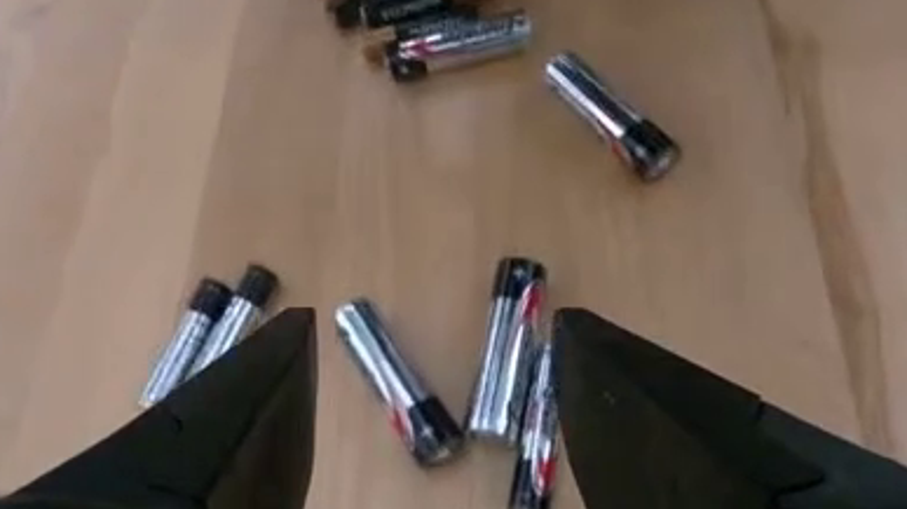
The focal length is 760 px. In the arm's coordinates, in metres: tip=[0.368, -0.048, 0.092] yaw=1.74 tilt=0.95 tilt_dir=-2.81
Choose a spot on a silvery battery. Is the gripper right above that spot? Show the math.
Silvery battery: at (495, 414)
Spot straight below the gripper: (504, 495)
Offset right in the picture ≈ -0.001 m
Offset up in the picture ≈ 0.018 m
Picture right, in the arm's axes = (cos(yaw), sin(yaw)) = (cos(1.74), sin(1.74)) = (-0.168, 0.986)
Picture up, in the arm's axes = (-sin(yaw), cos(yaw)) = (-0.986, -0.168)
Move = offset right × picture right + offset up × picture up = -0.001 × (-0.168, 0.986) + 0.018 × (-0.986, -0.168) = (-0.018, -0.004) m
New position = tip + move = (0.368, -0.048) + (-0.018, -0.004) = (0.350, -0.052) m
Length of the move = √((-0.018)² + (-0.004)²) = 0.018 m
Lined up (within 0.02 m)? 0.018 < 0.02, so yes
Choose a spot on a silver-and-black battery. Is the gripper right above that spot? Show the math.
Silver-and-black battery: at (636, 137)
Spot straight below the gripper: (504, 495)
Offset right in the picture ≈ 0.047 m
Offset up in the picture ≈ 0.095 m
Picture right, in the arm's axes = (cos(yaw), sin(yaw)) = (cos(1.74), sin(1.74)) = (-0.168, 0.986)
Picture up, in the arm's axes = (-sin(yaw), cos(yaw)) = (-0.986, -0.168)
Move = offset right × picture right + offset up × picture up = 0.047 × (-0.168, 0.986) + 0.095 × (-0.986, -0.168) = (-0.102, 0.030) m
New position = tip + move = (0.368, -0.048) + (-0.102, 0.030) = (0.266, -0.018) m
Length of the move = √((-0.102)² + 0.030²) = 0.106 m
Lined up (within 0.02 m)? 0.106 ≥ 0.02, so no
